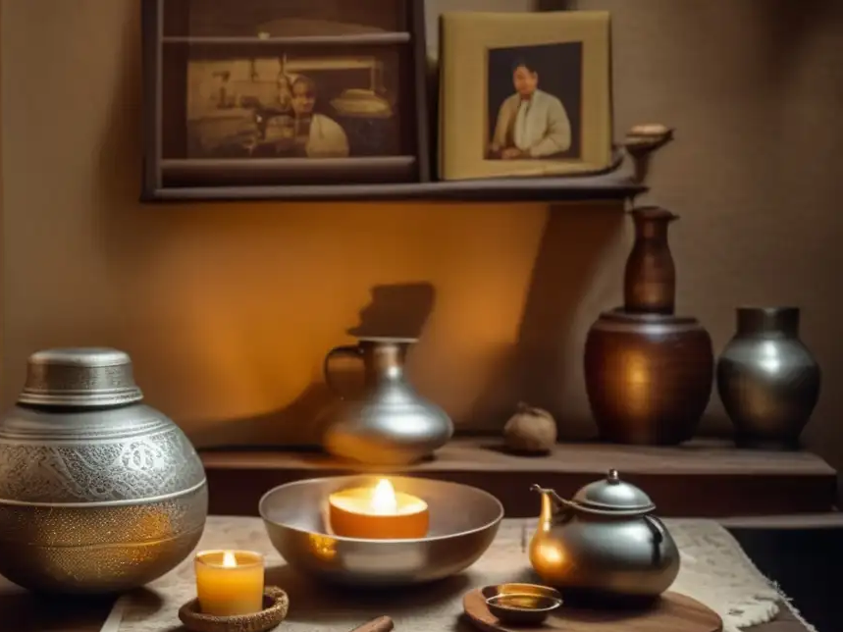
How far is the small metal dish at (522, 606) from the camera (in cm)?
101.7
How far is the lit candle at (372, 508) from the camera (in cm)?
111.9
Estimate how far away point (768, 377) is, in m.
1.690
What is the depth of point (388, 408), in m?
1.604
